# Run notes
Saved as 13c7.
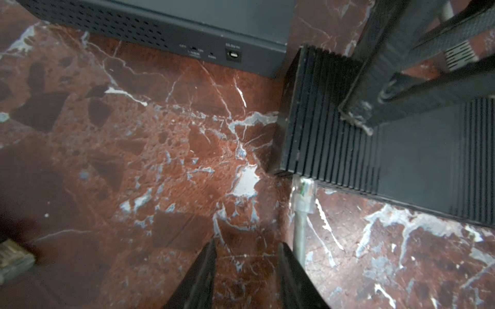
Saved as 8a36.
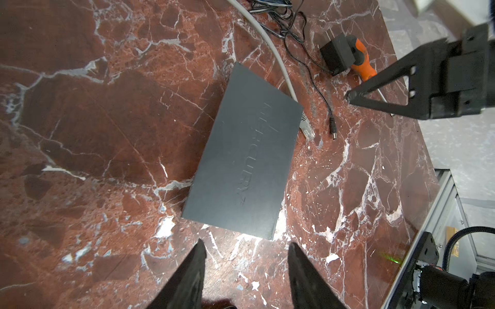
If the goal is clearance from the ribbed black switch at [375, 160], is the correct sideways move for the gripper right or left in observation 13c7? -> Left.
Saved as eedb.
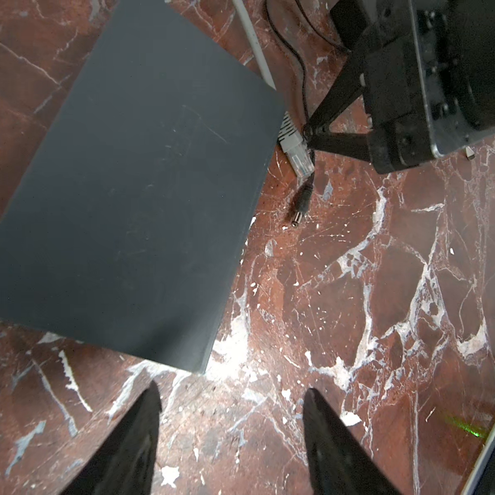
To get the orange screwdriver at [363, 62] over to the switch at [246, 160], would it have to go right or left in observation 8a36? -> Left.
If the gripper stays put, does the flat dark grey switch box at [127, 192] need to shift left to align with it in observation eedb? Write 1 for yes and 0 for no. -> 0
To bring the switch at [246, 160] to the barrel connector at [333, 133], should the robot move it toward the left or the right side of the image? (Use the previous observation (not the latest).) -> Right.
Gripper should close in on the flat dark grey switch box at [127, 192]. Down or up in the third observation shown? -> Up.
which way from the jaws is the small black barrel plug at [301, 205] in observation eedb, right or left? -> Right.
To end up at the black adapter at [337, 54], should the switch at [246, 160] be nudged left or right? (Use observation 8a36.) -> Right.
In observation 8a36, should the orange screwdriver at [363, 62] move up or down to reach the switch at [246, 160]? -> Down.
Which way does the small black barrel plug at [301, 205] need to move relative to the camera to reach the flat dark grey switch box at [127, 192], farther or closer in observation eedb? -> Closer.
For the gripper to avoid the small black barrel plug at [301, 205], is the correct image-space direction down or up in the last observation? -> Down.
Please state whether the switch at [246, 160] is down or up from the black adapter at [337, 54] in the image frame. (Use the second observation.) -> Down.
